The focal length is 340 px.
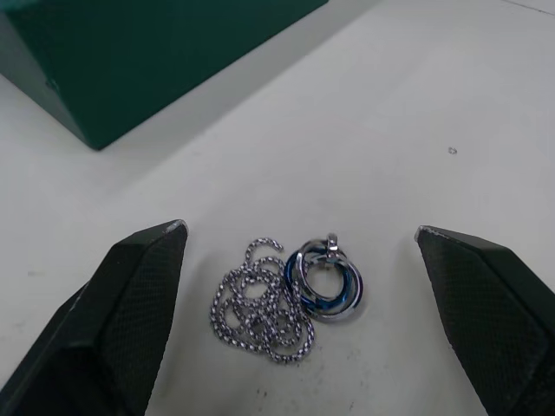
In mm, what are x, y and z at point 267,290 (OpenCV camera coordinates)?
(-3, 26, 104)

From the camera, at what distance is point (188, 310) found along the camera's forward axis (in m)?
0.106

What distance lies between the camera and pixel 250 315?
0.100 metres

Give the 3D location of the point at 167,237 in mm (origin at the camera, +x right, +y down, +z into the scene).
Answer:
(-28, 8, 88)

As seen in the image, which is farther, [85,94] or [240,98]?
[240,98]

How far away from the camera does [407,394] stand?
92mm

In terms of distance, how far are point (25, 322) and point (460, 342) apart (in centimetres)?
12.1

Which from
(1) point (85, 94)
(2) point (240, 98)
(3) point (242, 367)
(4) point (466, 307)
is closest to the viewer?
(4) point (466, 307)

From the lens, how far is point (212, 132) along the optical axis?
151 millimetres

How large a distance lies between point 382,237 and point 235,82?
0.106 m

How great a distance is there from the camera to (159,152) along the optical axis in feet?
0.475

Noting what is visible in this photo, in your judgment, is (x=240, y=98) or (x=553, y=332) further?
(x=240, y=98)

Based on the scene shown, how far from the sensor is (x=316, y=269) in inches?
4.40

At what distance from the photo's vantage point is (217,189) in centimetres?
13.3

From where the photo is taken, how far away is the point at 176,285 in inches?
3.69

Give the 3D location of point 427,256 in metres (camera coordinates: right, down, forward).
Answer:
(0.043, 0.014, 0.097)

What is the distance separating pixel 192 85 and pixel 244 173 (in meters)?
0.059

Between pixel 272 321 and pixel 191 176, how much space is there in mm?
68

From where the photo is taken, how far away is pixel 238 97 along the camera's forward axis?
165 millimetres

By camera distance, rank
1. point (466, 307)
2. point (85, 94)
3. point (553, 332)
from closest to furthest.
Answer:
1. point (553, 332)
2. point (466, 307)
3. point (85, 94)

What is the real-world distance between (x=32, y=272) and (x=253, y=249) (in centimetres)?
7.4

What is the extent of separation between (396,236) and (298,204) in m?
0.037

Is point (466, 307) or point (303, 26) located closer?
point (466, 307)
